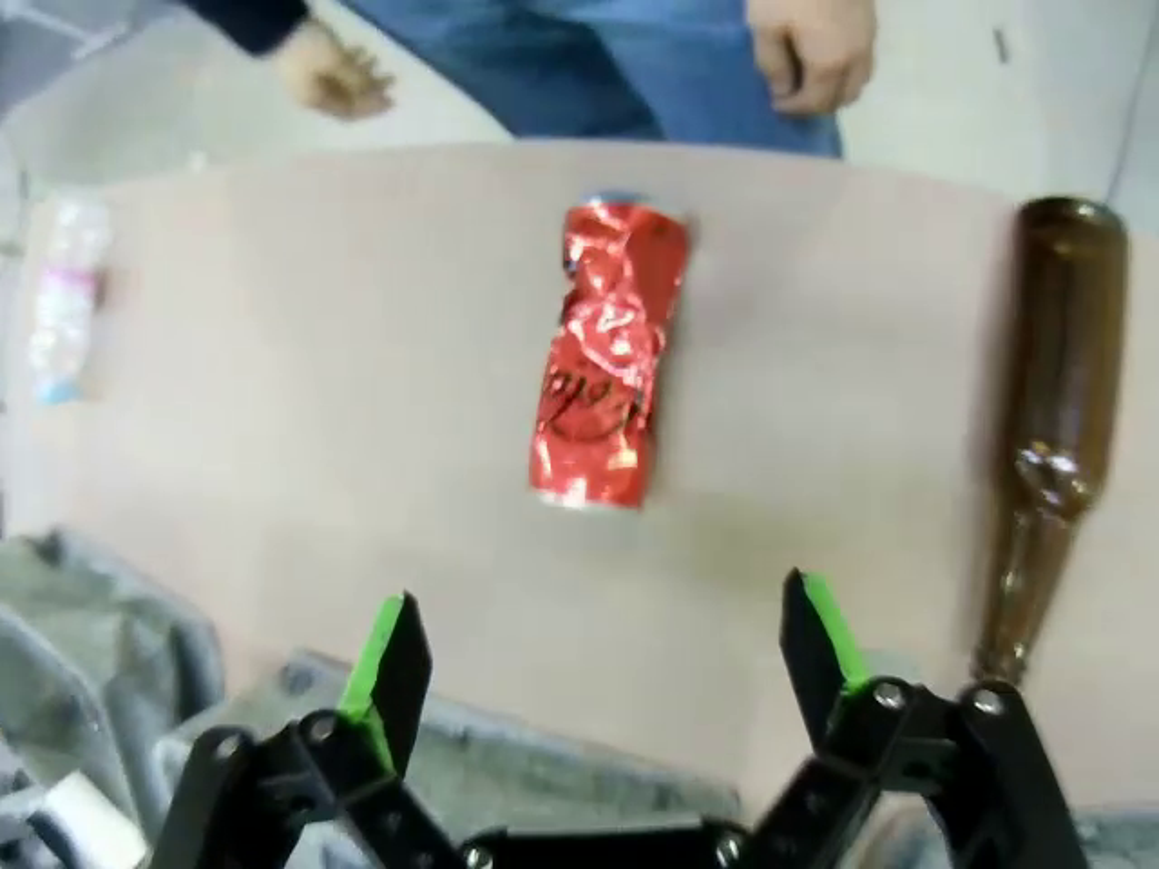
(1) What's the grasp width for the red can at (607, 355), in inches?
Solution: around 1.5in
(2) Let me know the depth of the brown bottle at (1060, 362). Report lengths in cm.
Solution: around 17.4cm
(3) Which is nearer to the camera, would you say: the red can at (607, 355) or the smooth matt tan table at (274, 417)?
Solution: the red can
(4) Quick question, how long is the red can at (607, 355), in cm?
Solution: around 10.5cm
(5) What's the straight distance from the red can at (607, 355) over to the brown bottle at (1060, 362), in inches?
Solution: around 6.2in
